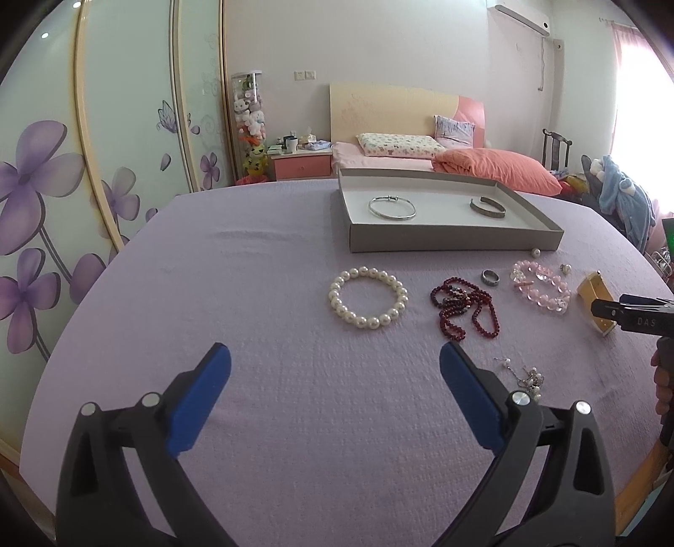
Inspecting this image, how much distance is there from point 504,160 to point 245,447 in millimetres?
1542

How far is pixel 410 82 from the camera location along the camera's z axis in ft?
5.685

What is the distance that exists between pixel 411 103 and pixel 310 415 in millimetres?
2383

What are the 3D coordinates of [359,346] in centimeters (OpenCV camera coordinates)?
(1.8, 5.3, 18.7)

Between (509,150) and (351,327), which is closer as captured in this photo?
(351,327)

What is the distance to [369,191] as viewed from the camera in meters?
0.410

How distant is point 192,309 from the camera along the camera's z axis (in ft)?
0.709

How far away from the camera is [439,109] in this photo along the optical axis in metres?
1.835

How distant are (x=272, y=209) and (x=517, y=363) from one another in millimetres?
359

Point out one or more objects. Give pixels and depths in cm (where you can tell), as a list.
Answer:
- thin silver bangle [392, 206]
- white pearl bracelet [367, 296]
- pink bead bracelet [541, 285]
- grey tray [455, 242]: 27.3 cm
- chair [555, 147]
- bed [421, 155]: 169.0 cm

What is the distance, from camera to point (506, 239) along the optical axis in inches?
10.70

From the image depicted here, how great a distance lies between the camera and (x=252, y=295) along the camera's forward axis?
0.755 feet

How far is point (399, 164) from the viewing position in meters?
1.582

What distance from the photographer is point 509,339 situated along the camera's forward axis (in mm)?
181

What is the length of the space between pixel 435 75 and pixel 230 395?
260.0 centimetres

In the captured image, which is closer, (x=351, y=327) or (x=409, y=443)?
(x=409, y=443)

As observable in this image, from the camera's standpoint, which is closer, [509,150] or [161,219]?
[161,219]

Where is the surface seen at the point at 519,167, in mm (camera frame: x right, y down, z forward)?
(997, -584, 1055)
